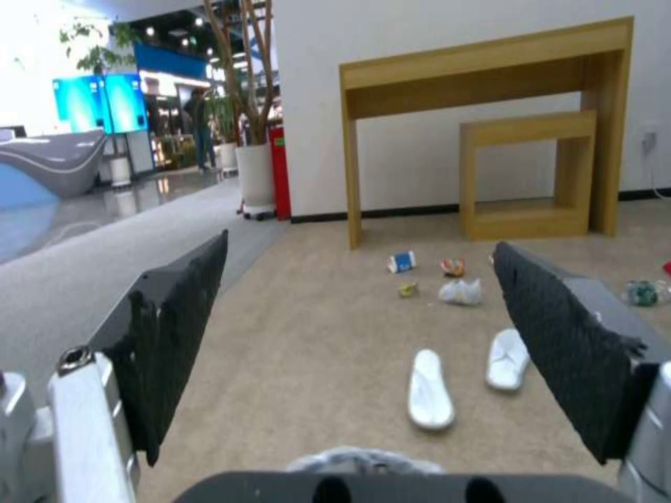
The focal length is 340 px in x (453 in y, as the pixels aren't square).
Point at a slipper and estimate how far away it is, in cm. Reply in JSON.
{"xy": [430, 404], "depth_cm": 73.2}
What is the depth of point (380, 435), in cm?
71.2
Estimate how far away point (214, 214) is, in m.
3.060
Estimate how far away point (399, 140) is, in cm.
220.6
